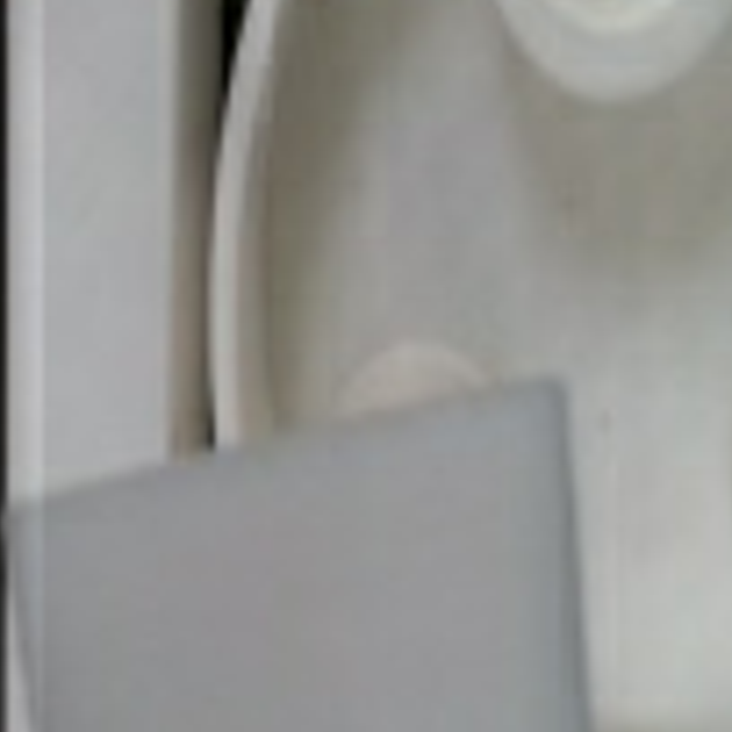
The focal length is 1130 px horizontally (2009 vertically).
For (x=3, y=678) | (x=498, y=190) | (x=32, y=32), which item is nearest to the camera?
(x=32, y=32)

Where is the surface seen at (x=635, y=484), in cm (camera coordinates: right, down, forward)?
(3.6, 0.9, 15.5)

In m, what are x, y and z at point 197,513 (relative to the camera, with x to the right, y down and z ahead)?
(-0.011, 0.005, 0.071)

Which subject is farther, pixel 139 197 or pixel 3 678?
pixel 3 678

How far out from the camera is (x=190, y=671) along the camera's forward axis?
0.072 metres

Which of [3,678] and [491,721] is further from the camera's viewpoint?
[3,678]

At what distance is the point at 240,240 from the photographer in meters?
0.136

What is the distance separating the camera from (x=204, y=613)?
7.1 cm

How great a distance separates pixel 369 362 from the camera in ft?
0.505

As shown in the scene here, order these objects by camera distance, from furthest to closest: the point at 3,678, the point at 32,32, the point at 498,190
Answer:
1. the point at 3,678
2. the point at 498,190
3. the point at 32,32

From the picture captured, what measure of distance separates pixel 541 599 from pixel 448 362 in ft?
0.277

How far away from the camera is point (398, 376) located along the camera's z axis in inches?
6.03

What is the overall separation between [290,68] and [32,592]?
0.082 m

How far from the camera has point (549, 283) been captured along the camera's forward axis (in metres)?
0.152

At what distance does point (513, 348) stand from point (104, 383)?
54mm

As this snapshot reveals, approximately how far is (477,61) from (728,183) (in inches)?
1.30

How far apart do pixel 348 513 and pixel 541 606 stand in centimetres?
1.2

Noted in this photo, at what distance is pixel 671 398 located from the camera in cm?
15.3

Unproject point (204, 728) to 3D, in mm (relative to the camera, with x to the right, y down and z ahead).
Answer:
(-10, 13, 72)

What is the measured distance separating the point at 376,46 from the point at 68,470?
50mm

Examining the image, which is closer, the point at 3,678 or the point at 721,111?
the point at 721,111

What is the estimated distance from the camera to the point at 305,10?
14.6 cm

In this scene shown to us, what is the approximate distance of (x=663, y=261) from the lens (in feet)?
0.495
